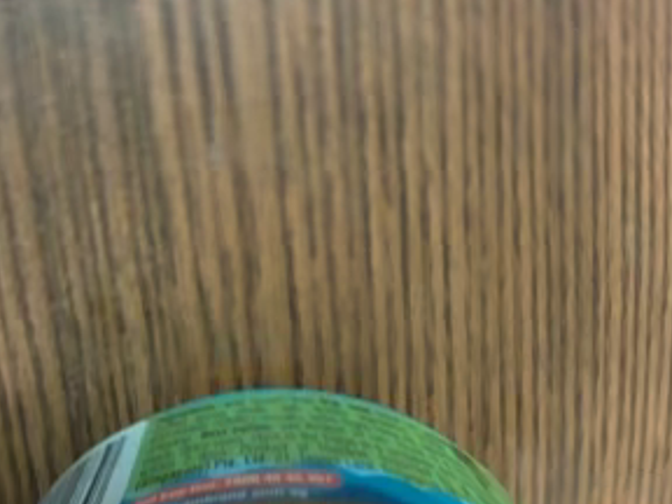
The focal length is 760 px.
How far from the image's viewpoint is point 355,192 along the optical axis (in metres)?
0.099

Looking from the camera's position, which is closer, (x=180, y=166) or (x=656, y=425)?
(x=180, y=166)

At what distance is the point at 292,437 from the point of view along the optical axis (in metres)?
0.086

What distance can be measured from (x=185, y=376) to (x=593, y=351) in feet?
0.198

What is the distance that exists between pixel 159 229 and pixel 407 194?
33 mm

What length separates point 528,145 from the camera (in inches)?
4.15

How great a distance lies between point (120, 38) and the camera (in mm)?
87

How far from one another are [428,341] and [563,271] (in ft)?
0.073

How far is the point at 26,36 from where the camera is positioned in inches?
3.30

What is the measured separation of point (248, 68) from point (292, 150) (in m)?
0.011

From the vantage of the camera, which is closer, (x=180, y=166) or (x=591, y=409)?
(x=180, y=166)

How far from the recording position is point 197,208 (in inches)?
3.68

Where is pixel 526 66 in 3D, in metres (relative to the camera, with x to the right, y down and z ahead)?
(0.025, -0.024, 0.102)

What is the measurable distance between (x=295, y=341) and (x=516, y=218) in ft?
0.115

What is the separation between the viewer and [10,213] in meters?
0.087

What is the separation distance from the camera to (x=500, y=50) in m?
0.101

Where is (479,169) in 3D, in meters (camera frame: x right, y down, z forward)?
(0.019, -0.011, 0.103)

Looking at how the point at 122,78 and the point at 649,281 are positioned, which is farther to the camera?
the point at 649,281

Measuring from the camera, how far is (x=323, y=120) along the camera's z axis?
96 mm

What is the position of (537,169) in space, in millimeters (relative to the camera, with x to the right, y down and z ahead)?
(27, -11, 106)

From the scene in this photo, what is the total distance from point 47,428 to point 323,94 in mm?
54
